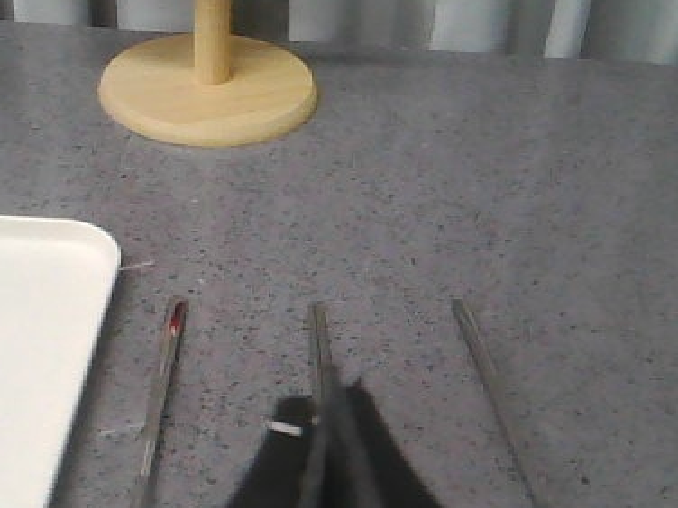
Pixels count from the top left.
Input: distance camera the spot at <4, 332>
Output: The camera is 41.3 cm from the spot at <4, 332>.
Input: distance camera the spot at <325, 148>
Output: The camera is 57.0 cm from the spot at <325, 148>.
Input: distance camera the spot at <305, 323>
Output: The camera is 43.7 cm from the spot at <305, 323>.
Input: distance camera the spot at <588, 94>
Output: The camera is 65.8 cm from the spot at <588, 94>.
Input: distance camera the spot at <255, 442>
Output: The camera is 37.6 cm from the spot at <255, 442>.
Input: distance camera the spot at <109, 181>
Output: The camera is 52.2 cm from the spot at <109, 181>.
